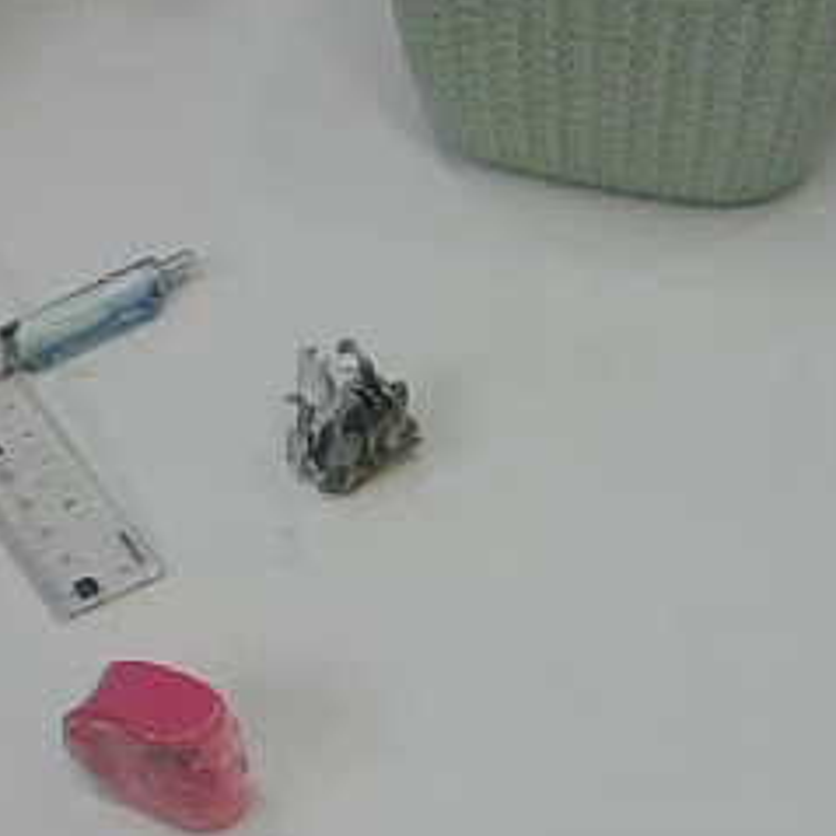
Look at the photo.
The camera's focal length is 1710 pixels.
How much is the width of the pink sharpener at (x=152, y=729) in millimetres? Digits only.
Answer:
38
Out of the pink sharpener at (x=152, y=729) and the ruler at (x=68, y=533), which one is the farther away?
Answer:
ruler
